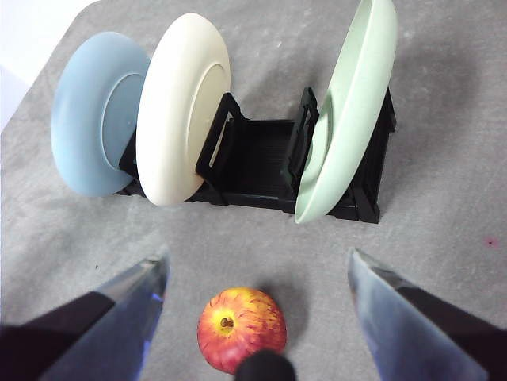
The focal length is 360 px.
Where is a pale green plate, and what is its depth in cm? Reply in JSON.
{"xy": [360, 79], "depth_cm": 21.4}
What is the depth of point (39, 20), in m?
0.84
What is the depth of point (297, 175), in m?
0.36
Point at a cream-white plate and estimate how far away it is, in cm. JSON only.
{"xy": [187, 81], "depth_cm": 30.4}
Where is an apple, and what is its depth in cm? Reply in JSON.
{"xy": [242, 321], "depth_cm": 28.7}
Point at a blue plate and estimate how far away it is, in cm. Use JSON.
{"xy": [96, 105], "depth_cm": 38.4}
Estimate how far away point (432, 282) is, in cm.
30.2
